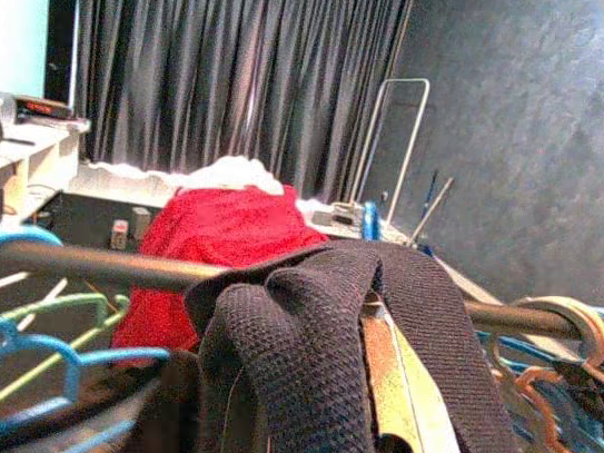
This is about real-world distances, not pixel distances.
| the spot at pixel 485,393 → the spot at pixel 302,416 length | 58 millimeters |
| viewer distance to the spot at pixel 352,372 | 64 millimeters |
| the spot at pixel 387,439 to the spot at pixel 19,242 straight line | 218 millimeters |
